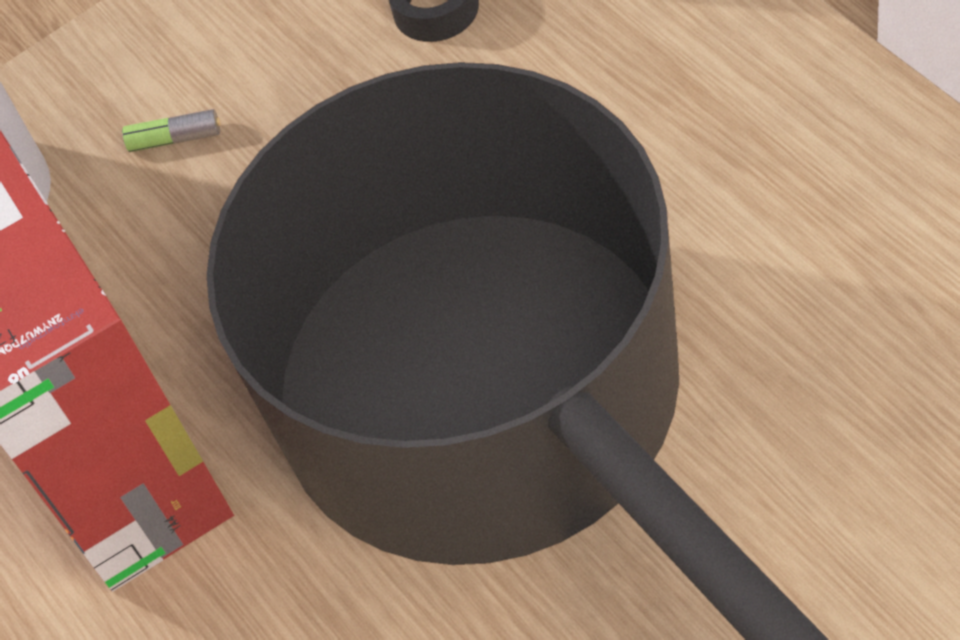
### Is the pot located at (468, 320) less than 59 cm from the camera?
No.

### please estimate depth for the battery located at (171, 130)
Roughly 99.4 cm from the viewpoint.

### How far is the surface at (466, 440) from where the picture was taken?
That's 74.4 cm.

### Looking at this photo, what's the depth of the surface at (563, 377)?
Roughly 88.3 cm from the viewpoint.

### Which is farther away in this picture, the surface at (62, 138) or the surface at (341, 490)?
That's the surface at (62, 138).

### Guess how far the surface at (330, 150) is from the lens.
87.3 cm.

### How far is the battery located at (171, 130) away from the pot located at (468, 320)?
Roughly 20.6 cm in a straight line.

